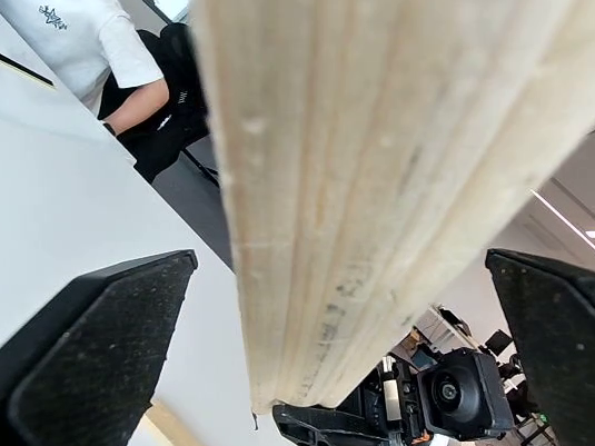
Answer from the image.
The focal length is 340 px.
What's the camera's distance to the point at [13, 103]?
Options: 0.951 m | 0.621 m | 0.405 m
0.621 m
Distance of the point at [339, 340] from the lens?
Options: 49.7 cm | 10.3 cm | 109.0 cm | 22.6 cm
10.3 cm
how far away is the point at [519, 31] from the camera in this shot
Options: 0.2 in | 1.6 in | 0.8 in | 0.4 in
1.6 in
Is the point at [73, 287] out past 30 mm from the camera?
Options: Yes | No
Yes
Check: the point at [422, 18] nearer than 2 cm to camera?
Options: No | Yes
No
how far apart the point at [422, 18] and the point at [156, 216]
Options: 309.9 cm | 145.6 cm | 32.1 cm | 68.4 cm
68.4 cm
